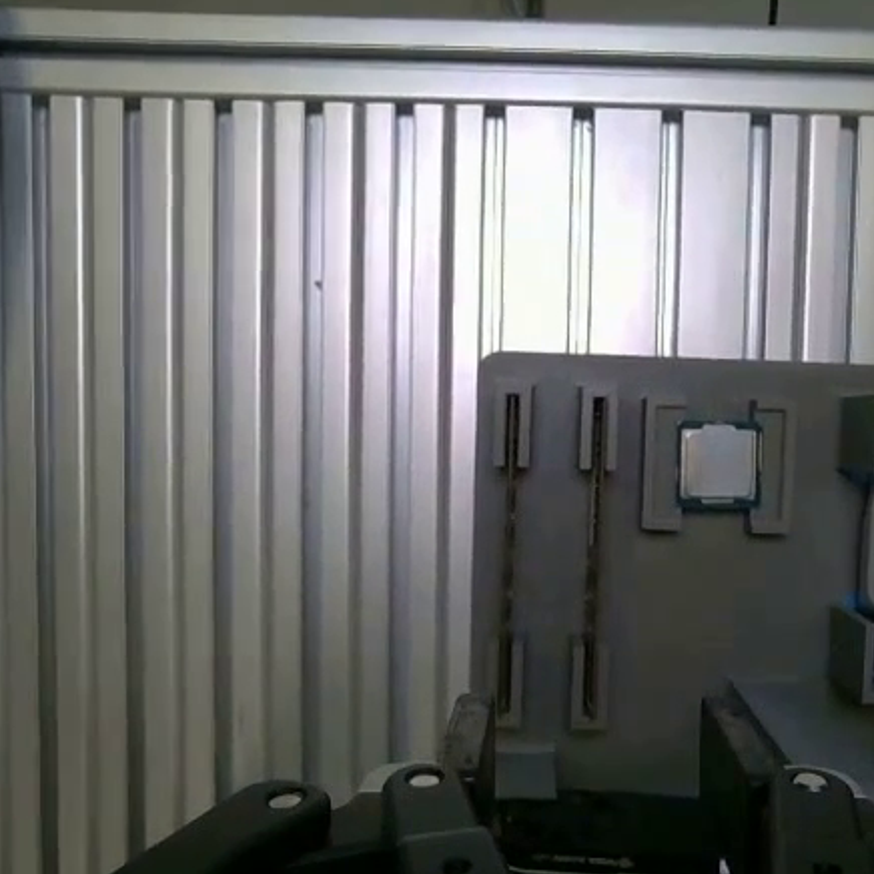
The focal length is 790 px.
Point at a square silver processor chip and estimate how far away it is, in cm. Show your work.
Location: (716, 452)
Edges: (718, 423), (718, 508)
Size in pixels = 508 - 423 = 85 px
Physical size ≈ 3.6 cm
Depth = focal length * physical size / size in pixels = 790 * 3.6 / 85 = 33.5 cm
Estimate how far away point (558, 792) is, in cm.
33.2
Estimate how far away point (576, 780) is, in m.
0.354
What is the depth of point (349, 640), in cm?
35.8
